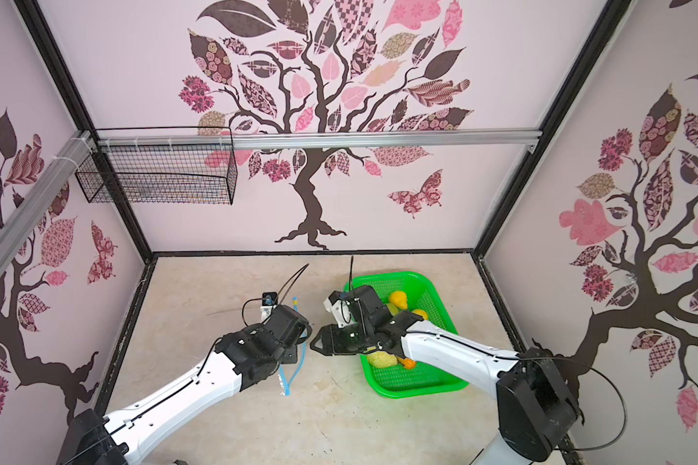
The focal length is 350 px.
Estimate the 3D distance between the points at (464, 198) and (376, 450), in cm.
82.0
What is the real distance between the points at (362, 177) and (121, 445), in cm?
92.3
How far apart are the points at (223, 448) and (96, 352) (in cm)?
46.2
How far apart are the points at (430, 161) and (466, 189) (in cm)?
18.3
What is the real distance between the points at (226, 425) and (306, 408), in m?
0.20
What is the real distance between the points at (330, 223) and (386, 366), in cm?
52.4
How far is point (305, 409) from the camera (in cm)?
89.4
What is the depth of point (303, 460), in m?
0.82
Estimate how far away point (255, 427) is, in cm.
87.6
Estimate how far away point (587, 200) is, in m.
0.82
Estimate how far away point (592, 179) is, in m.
0.80
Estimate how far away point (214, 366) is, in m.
0.52
